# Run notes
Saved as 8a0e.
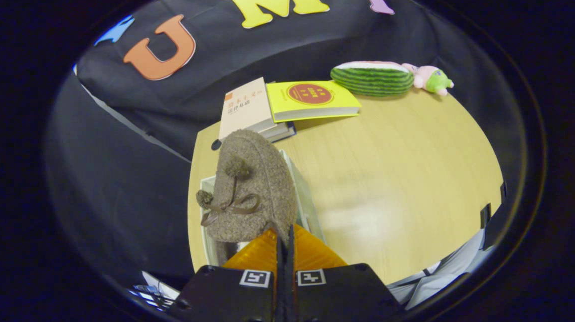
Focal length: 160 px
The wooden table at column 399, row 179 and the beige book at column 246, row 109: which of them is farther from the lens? the beige book
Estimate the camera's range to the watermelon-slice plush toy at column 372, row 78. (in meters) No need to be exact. about 0.38 meters
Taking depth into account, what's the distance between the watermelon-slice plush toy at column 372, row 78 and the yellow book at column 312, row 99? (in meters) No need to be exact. about 0.22 meters
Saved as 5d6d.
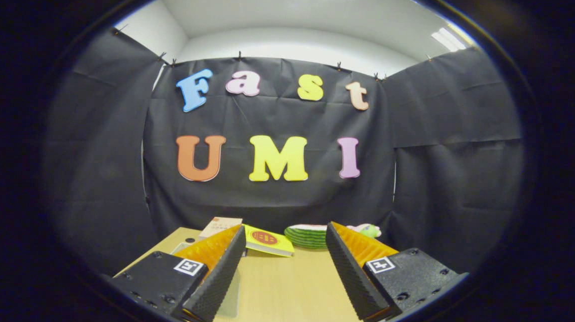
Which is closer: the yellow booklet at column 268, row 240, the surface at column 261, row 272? the surface at column 261, row 272
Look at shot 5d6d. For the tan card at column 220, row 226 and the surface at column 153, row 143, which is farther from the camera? the surface at column 153, row 143
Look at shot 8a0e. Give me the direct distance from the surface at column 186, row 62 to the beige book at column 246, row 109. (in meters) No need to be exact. about 0.42 meters
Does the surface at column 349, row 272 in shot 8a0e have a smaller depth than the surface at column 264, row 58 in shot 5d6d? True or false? true
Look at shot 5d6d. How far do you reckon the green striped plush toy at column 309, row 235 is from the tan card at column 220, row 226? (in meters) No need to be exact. about 0.44 meters
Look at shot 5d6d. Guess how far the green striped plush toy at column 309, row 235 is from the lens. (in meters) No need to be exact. about 0.66 meters
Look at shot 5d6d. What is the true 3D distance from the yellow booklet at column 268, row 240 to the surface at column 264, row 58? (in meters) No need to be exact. about 1.43 meters
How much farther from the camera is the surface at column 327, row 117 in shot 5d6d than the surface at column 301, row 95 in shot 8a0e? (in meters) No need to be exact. 0.62 meters
